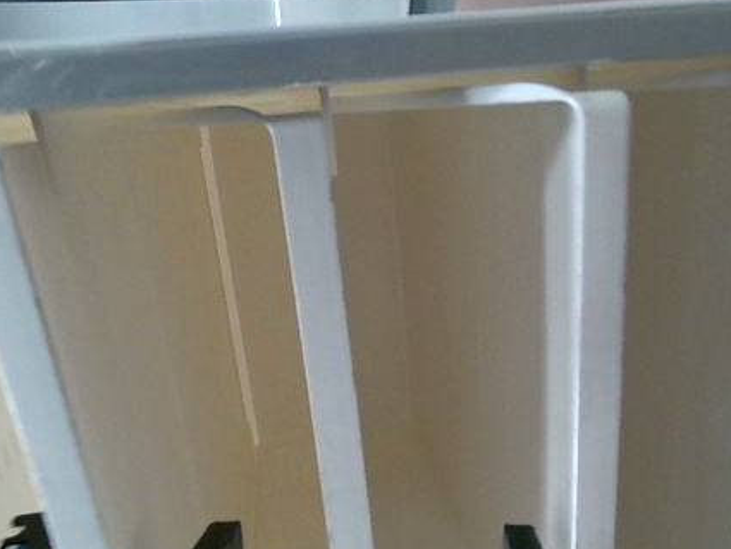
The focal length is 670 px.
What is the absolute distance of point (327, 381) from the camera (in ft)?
0.526

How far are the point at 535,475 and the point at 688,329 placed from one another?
0.243ft

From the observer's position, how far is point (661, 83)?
16.1 cm

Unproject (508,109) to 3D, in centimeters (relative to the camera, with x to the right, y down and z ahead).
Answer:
(4.4, -5.0, 20.6)

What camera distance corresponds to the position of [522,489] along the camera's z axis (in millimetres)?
246

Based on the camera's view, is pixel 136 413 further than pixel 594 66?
Yes

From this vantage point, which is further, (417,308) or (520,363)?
(417,308)

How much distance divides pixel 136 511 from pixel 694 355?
187 millimetres

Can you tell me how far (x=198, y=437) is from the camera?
29.0 centimetres

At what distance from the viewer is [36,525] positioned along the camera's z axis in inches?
7.67

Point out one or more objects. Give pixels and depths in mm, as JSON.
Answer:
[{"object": "drawer", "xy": [337, 474], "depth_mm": 166}]

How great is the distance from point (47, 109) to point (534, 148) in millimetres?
120

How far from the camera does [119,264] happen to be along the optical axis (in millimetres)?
206

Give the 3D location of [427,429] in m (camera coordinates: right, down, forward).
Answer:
(0.044, 0.109, 0.462)

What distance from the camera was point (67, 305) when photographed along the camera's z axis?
162mm

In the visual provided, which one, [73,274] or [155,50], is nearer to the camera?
[155,50]

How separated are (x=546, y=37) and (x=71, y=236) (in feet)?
0.398

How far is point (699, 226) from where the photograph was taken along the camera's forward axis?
20.9cm
